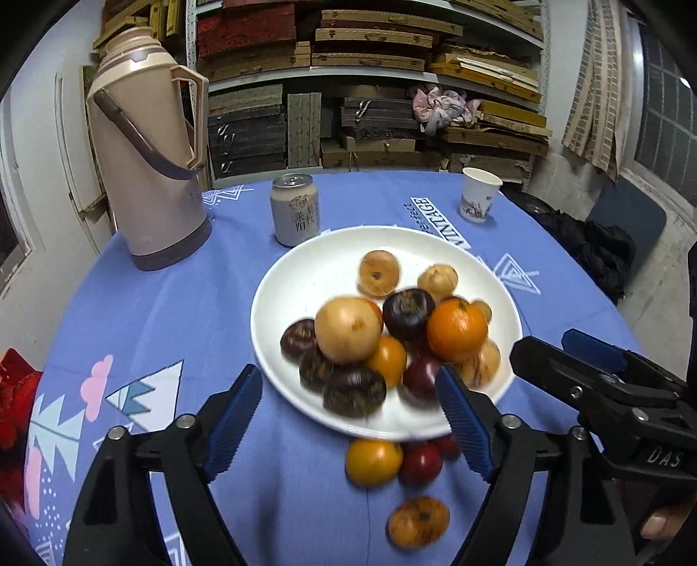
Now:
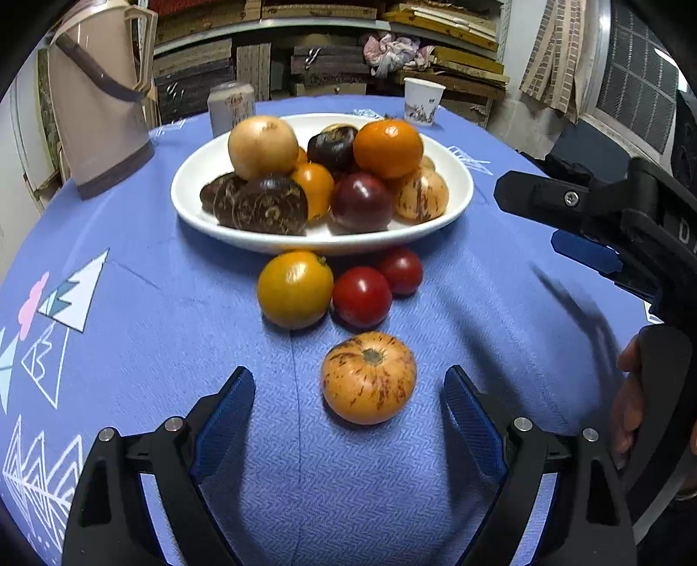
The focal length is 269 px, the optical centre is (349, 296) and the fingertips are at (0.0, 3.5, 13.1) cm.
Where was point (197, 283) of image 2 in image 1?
[286, 431]
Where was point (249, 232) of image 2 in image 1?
[337, 413]
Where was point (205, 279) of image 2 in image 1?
[293, 428]
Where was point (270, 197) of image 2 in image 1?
[357, 391]
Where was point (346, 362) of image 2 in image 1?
[408, 522]
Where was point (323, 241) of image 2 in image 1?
[399, 435]
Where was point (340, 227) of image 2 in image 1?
[408, 400]
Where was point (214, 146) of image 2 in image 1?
[285, 267]
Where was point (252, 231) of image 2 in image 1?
[340, 414]
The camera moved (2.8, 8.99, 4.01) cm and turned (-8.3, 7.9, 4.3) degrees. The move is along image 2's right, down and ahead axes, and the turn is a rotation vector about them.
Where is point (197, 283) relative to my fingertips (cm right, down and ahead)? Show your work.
Match in image 1: (286, 431)
Lens distortion: too large to triangulate
Depth by eye ≈ 15.1 cm
Right of the camera ≈ -9.7 cm
Down from the camera ≈ -0.8 cm
From the fingertips = (right, down, depth) - fingertips = (-9.7, -0.8, 15.1) - (0.0, 3.5, 13.1) = (-9.7, -4.3, 2.0) cm
Between the fingers? no
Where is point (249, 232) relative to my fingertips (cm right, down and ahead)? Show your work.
Match in image 1: (337, 413)
Lens distortion: too large to triangulate
Depth by eye ≈ 13.8 cm
Right of the camera ≈ -5.6 cm
Down from the camera ≈ -3.5 cm
From the fingertips = (right, down, depth) - fingertips = (-5.6, -3.5, 13.8) - (0.0, 3.5, 13.1) = (-5.6, -7.0, 0.7) cm
Between the fingers? no
